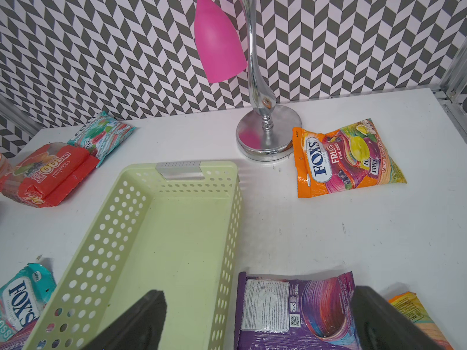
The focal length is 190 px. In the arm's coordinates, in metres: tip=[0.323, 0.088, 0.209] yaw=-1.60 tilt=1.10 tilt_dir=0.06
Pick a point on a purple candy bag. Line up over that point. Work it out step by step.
Purple candy bag: at (291, 314)
Where the gripper would land: (276, 321)
Offset right in the picture ≈ 0.019 m
Offset up in the picture ≈ 0.007 m
Picture right, in the arm's axes = (cos(yaw), sin(yaw)) = (cos(-1.60), sin(-1.60)) = (-0.029, -1.000)
Picture up, in the arm's axes = (-sin(yaw), cos(yaw)) = (1.000, -0.029)
Move = offset right · picture right + offset up · picture up = 0.019 · (-0.029, -1.000) + 0.007 · (1.000, -0.029) = (0.006, -0.019) m
New position = tip + move = (0.323, 0.088) + (0.006, -0.019) = (0.329, 0.069) m
Distance to move = √(0.006² + (-0.019)²) = 0.01992 m
Lined up already (within 0.02 m)? 0.01992 < 0.02, so yes
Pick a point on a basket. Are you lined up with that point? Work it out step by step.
Basket: at (158, 241)
Where the gripper would land: (276, 321)
Offset right in the picture ≈ -0.195 m
Offset up in the picture ≈ 0.108 m
Picture right, in the arm's axes = (cos(yaw), sin(yaw)) = (cos(-1.60), sin(-1.60)) = (-0.029, -1.000)
Picture up, in the arm's axes = (-sin(yaw), cos(yaw)) = (1.000, -0.029)
Move = offset right · picture right + offset up · picture up = -0.195 · (-0.029, -1.000) + 0.108 · (1.000, -0.029) = (0.114, 0.192) m
New position = tip + move = (0.323, 0.088) + (0.114, 0.192) = (0.437, 0.280) m
Distance to move = √(0.114² + 0.192²) = 0.223 m
Lined up (within 0.02 m)? 0.223 ≥ 0.02, so no
